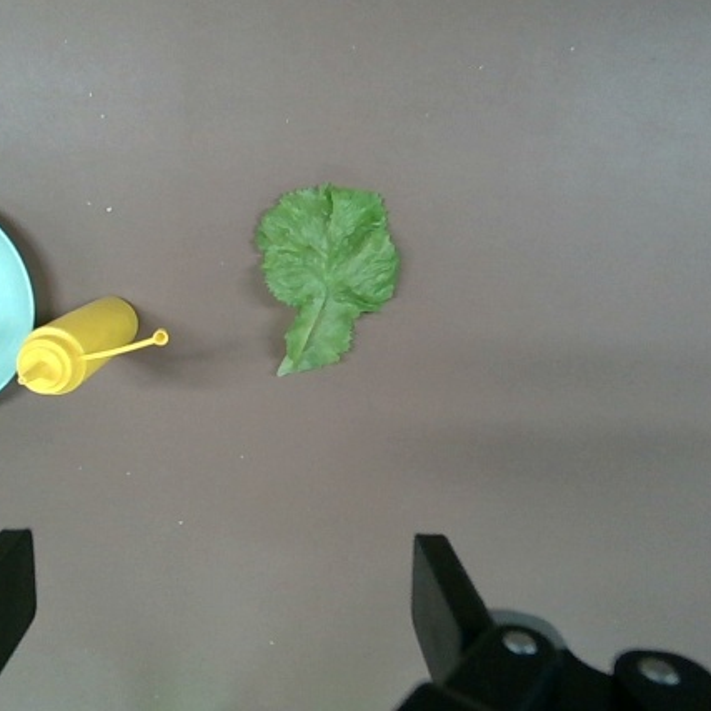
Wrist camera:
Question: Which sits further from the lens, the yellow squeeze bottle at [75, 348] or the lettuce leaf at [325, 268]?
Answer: The lettuce leaf.

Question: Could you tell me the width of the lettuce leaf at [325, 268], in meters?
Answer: roughly 0.110 metres

